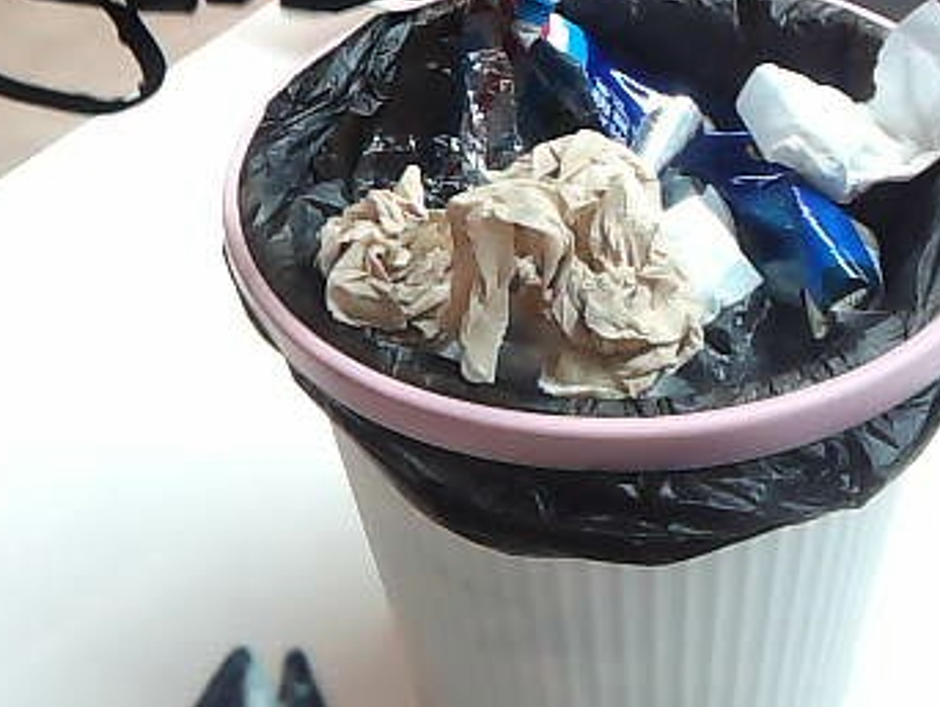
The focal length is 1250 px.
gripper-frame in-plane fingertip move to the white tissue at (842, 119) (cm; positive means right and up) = [15.1, -11.1]
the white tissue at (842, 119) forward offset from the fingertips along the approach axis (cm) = 28.9
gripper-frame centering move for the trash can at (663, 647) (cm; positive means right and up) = [9.4, -24.6]
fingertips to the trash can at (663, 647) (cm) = 32.7
